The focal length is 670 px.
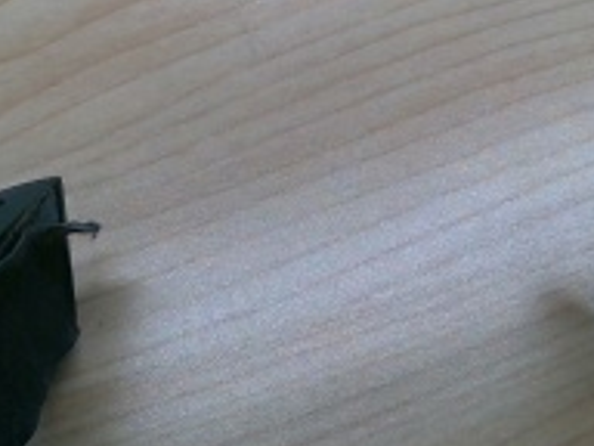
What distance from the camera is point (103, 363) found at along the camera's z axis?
97 millimetres

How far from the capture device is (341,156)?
0.372 feet

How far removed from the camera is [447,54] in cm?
12.4

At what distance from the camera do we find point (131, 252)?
105 mm

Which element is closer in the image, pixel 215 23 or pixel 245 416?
pixel 245 416

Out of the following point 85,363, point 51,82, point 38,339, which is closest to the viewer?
point 38,339

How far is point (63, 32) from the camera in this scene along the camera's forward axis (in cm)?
12.3

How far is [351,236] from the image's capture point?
107 millimetres

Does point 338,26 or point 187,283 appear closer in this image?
point 187,283

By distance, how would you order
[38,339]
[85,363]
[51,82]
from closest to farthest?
[38,339]
[85,363]
[51,82]

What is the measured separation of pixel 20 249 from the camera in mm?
73

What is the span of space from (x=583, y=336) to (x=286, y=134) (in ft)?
0.18

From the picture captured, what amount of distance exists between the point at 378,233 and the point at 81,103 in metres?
0.06

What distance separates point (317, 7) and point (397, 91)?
0.94 inches

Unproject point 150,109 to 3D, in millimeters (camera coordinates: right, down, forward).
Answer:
(-26, -20, 116)

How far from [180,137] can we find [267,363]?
4.2 centimetres

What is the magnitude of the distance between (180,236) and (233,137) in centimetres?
2.0

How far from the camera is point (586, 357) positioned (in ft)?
0.33

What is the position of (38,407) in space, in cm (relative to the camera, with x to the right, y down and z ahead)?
(-3.0, 2.2, 7.8)

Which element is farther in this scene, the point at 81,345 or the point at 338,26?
the point at 338,26

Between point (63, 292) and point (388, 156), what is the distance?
5.7 cm

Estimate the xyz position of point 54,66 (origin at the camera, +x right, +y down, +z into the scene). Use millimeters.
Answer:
(-45, -29, 120)

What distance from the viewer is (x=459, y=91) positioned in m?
0.12
